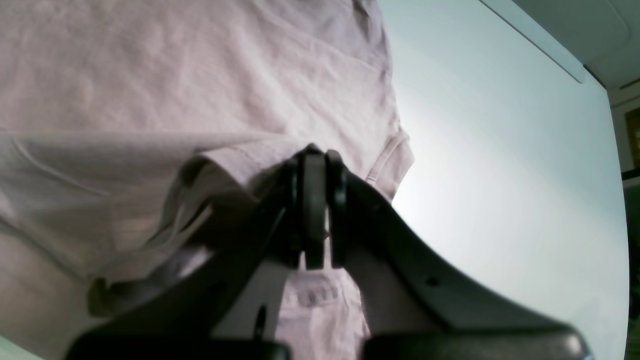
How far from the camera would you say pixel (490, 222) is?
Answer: 11.8 inches
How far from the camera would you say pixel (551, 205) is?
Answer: 14.4 inches
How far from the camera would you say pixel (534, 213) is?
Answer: 13.5 inches
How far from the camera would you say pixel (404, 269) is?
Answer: 2.4 inches
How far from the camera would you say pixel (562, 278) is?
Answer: 13.2 inches
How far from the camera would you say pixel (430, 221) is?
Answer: 10.3 inches
